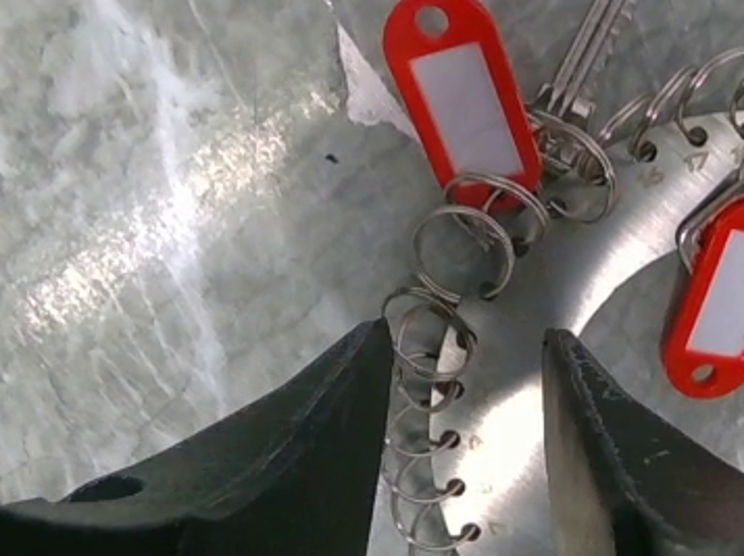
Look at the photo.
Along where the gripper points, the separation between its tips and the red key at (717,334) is 2 centimeters.
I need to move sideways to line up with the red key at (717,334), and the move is 5 centimeters right.
